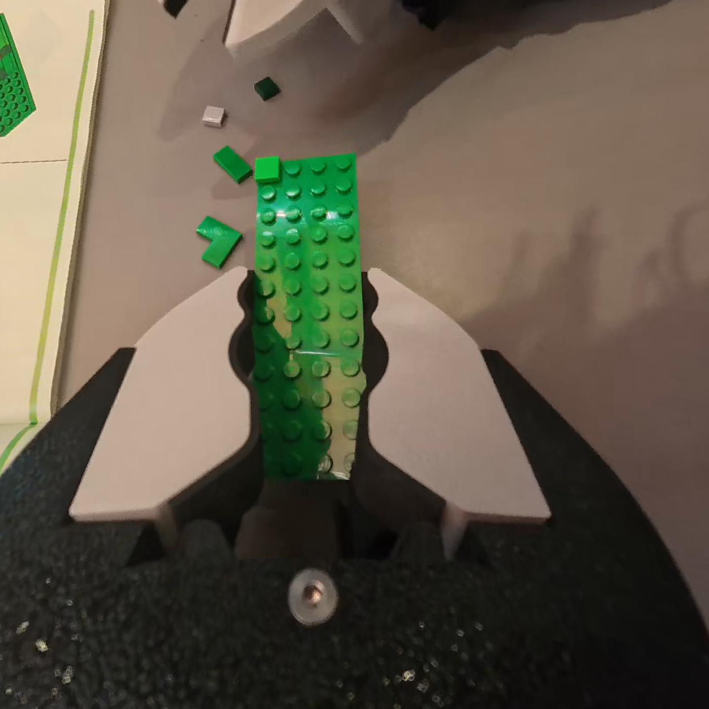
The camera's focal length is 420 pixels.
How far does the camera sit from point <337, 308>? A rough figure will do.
5 in
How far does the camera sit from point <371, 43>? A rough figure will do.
7 in
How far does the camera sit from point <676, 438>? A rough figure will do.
6 in
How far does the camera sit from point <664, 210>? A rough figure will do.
7 in
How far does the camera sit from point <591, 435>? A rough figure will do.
6 in
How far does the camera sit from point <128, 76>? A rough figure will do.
6 in
